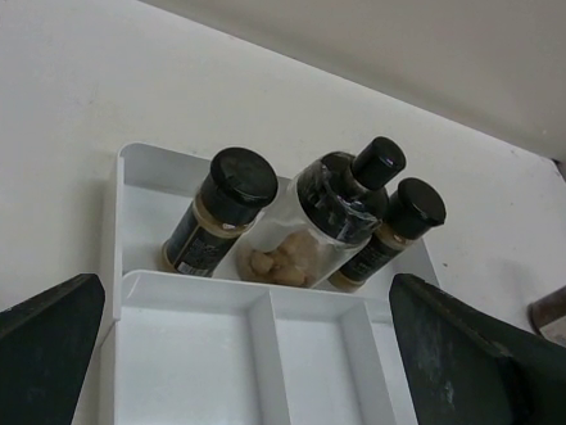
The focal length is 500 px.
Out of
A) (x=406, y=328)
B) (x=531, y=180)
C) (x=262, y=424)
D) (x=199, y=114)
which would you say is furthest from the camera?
(x=531, y=180)

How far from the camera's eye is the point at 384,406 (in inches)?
13.27

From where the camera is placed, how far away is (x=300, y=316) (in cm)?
36.8

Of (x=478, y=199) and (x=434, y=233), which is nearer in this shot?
(x=434, y=233)

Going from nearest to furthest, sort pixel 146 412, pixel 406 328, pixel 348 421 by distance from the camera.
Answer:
pixel 406 328 → pixel 146 412 → pixel 348 421

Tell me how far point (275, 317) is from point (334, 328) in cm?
7.5

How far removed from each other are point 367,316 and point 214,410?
0.427 ft

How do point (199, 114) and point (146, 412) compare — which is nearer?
point (146, 412)

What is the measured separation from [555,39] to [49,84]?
0.621m

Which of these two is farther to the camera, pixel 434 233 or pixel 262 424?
pixel 434 233

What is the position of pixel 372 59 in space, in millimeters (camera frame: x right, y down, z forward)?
(115, -196, 655)

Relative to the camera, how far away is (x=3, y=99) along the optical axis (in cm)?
36.0

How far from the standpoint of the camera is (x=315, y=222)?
1.021ft

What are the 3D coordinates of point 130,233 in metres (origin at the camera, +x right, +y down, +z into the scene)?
(-0.107, 0.014, 0.344)

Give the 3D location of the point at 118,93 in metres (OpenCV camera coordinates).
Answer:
(-0.140, -0.102, 0.423)

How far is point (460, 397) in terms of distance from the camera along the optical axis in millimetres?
98

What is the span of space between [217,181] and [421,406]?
176 millimetres

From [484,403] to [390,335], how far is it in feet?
1.090

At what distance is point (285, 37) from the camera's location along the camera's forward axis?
60.9 centimetres

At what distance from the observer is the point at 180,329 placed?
319mm

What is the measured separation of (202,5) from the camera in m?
0.559

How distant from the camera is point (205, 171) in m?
0.376

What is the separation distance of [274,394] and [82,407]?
11.2cm
